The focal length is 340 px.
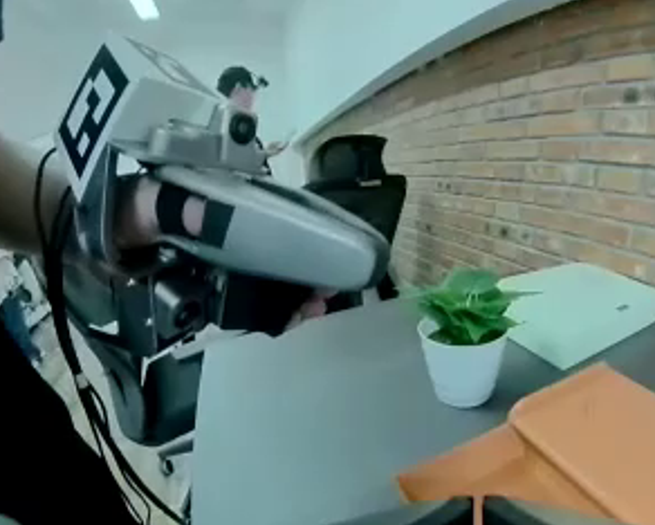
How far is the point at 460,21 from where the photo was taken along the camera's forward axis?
0.826 metres

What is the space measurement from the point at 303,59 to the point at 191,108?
11.054ft

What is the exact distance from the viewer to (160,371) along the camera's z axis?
115.9 cm

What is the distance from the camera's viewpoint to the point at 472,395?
36.1 cm

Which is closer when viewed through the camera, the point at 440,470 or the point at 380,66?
the point at 440,470

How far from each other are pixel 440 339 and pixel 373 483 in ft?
0.608

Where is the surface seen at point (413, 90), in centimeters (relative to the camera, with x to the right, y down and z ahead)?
(32.2, -75.5, 142.4)

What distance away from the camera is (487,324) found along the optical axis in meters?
0.326

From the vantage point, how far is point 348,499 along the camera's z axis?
0.288 m

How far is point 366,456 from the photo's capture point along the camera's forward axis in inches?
13.27

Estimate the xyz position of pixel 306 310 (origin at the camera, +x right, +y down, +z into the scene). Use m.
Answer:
(-0.013, 0.027, 0.202)

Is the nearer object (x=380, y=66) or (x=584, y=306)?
(x=584, y=306)

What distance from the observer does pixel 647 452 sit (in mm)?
156

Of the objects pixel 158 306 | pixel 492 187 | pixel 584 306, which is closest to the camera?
pixel 158 306

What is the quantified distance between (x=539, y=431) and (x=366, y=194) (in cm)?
112.3

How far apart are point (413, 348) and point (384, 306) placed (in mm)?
205

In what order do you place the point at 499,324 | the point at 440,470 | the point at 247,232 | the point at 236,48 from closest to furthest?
the point at 247,232
the point at 440,470
the point at 499,324
the point at 236,48

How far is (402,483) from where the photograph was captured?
0.235 m

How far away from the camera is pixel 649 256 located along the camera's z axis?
0.471 m

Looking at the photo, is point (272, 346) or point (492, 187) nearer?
point (272, 346)

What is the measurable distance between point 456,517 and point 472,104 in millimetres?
1207

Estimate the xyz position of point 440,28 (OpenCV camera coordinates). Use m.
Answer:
(0.275, -0.721, 0.927)

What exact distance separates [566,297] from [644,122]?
404 millimetres
